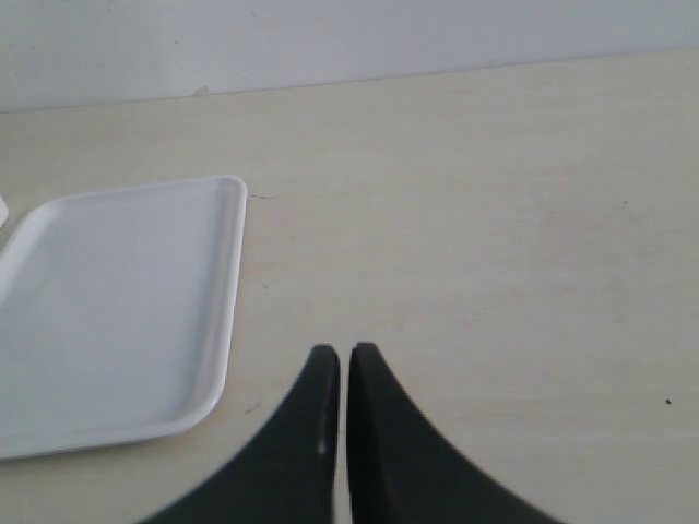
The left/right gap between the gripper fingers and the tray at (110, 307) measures 165 mm left.
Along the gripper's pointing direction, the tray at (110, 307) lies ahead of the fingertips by 245 mm.
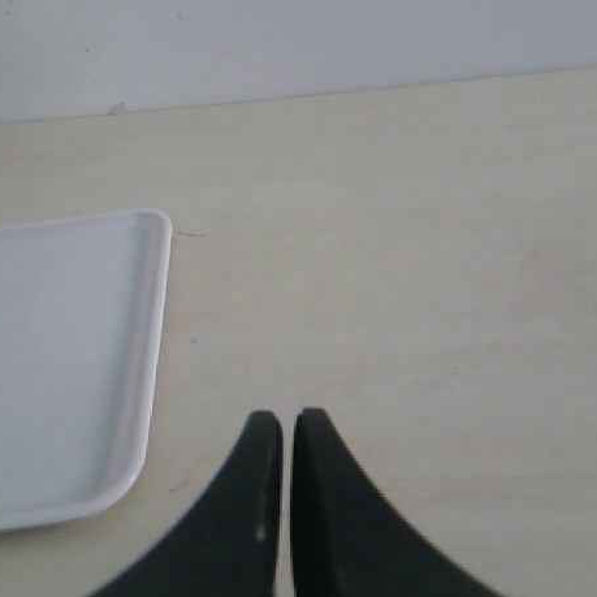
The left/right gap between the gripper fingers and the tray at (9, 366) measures 166 mm left.
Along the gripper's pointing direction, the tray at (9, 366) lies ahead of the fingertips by 246 mm.
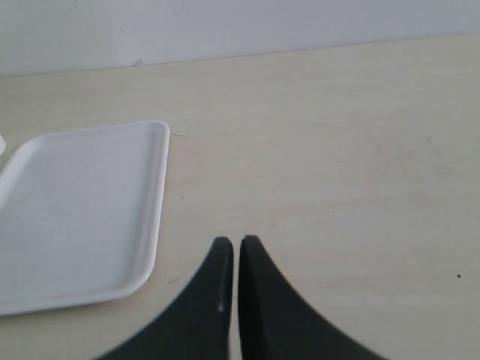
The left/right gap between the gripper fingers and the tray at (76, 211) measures 165 mm left.
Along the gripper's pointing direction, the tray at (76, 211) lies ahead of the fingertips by 245 mm.
